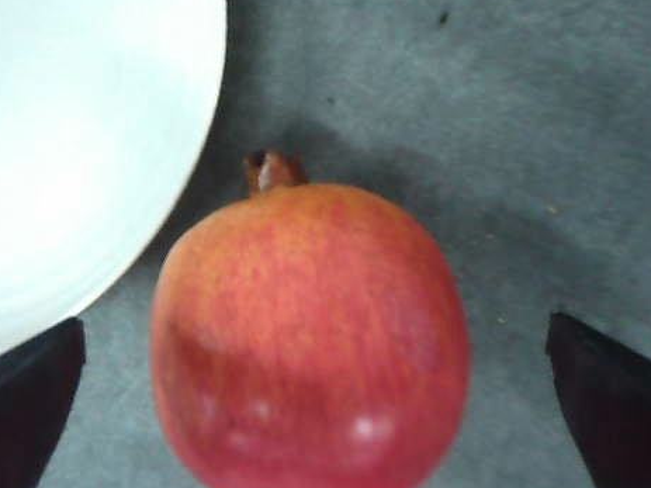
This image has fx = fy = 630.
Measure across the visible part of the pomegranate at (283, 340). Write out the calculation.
Physical size ~ 7.3 cm
Opposite edges: (159, 278), (457, 427)
Size in the image = sqrt((457 - 159)**2 + (427 - 278)**2) = 333 px
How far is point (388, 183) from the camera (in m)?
0.195
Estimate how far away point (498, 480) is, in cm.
18.2
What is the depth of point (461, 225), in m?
0.190
